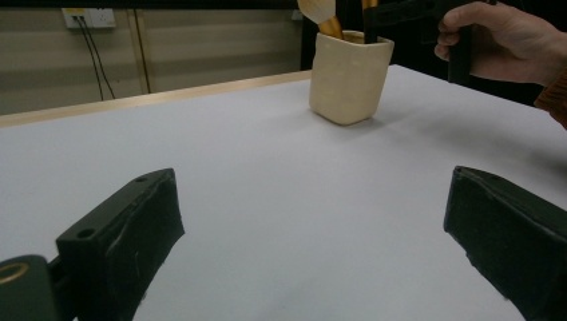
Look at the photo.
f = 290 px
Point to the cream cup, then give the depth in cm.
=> <348, 79>, 36.0 centimeters
